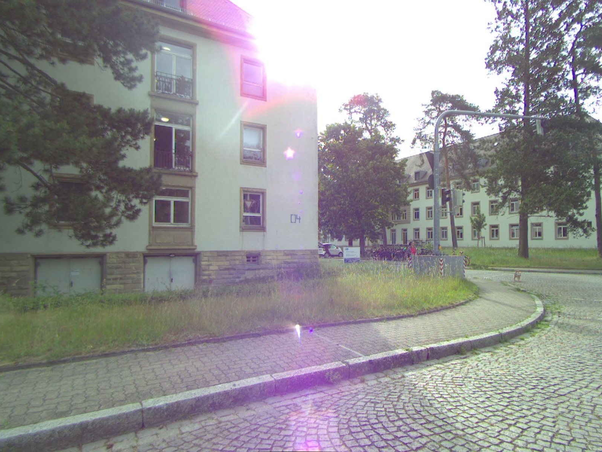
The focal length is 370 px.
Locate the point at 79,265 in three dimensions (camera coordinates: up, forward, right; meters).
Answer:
(-1.65, 16.23, -9.73)

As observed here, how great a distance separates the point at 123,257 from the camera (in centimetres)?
1678

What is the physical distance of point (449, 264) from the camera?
13.3 m

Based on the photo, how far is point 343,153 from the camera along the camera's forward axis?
35.1 metres

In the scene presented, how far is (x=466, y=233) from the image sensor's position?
5814 centimetres

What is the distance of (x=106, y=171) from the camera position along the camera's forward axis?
11.7 meters

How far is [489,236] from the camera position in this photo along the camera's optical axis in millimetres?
54921

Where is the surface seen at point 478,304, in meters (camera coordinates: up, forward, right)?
(-1.78, 8.67, 4.14)

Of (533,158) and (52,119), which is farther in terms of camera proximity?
(533,158)

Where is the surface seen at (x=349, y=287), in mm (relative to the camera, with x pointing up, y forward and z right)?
(-1297, 8046, 1055)

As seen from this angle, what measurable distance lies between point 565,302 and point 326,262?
39.6 feet

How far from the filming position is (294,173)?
21534mm

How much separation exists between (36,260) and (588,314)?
62.0ft

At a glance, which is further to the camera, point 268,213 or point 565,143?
point 565,143

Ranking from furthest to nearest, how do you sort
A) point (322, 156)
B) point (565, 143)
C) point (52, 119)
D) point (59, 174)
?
point (322, 156) > point (565, 143) > point (59, 174) > point (52, 119)

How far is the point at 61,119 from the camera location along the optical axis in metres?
10.00

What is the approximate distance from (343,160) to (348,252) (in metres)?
15.6

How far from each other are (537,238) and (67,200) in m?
54.5

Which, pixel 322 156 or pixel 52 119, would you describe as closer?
pixel 52 119

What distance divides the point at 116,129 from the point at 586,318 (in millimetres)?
13046

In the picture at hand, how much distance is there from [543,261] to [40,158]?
83.4 ft

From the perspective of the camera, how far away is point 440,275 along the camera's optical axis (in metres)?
12.0

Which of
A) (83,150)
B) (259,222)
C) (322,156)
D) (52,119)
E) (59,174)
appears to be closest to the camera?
(83,150)
